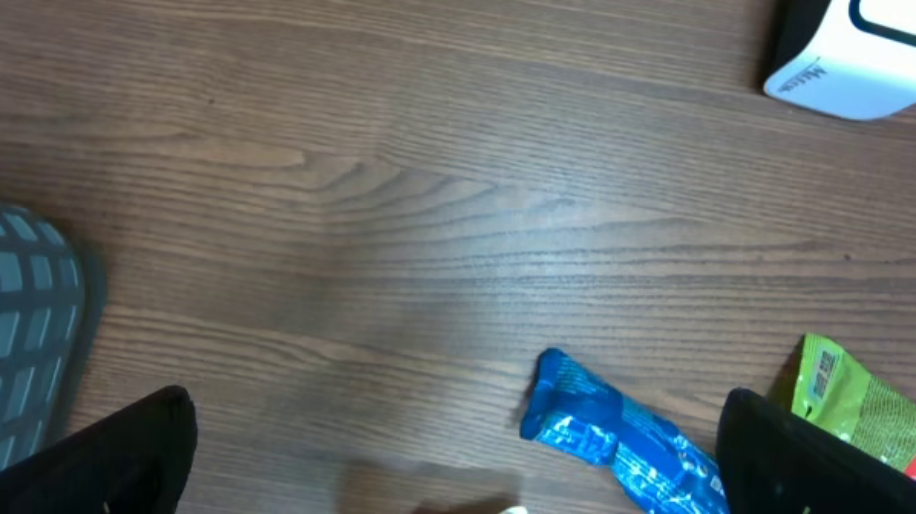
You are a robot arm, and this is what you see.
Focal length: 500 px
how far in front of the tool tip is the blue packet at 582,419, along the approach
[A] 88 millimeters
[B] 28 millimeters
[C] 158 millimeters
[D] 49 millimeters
C
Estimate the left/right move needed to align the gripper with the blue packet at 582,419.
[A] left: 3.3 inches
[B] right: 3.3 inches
B
